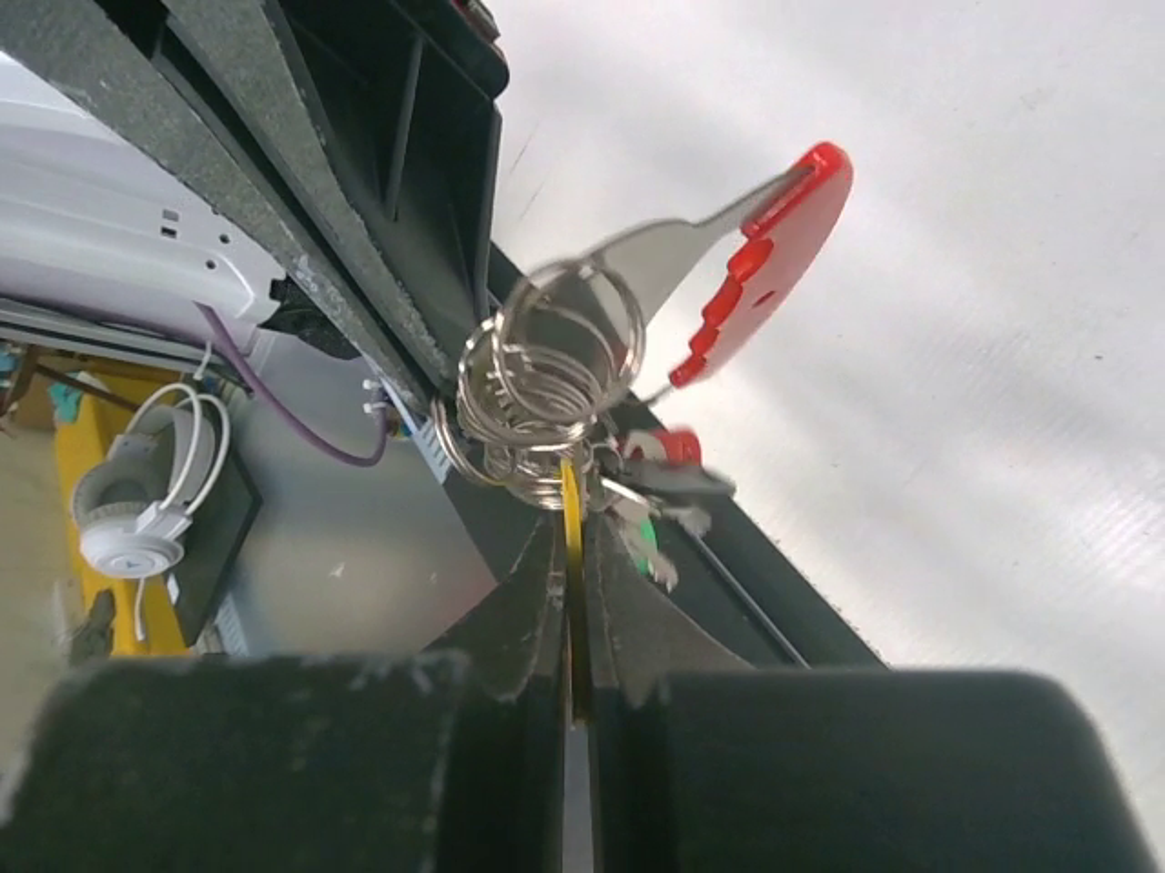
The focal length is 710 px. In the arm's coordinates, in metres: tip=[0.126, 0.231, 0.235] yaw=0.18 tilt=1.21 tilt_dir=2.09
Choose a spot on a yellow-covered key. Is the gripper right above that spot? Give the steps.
Yellow-covered key: at (572, 495)
Going straight down, the gripper lands at: (915, 561)
Gap right in the picture ≈ 0.004 m
Gap up in the picture ≈ 0.006 m
Picture right, in the arm's axes = (cos(yaw), sin(yaw)) = (cos(0.18), sin(0.18)) = (0.984, 0.179)
Picture up, in the arm's axes = (-sin(yaw), cos(yaw)) = (-0.179, 0.984)
Move = gap right × picture right + gap up × picture up = 0.004 × (0.984, 0.179) + 0.006 × (-0.179, 0.984) = (0.003, 0.007) m
Target = tip + move = (0.126, 0.231) + (0.003, 0.007) = (0.129, 0.238) m
Length of the move = √(0.003² + 0.007²) = 0.008 m
Lined up (within 0.02 m)? 0.008 < 0.02, so yes
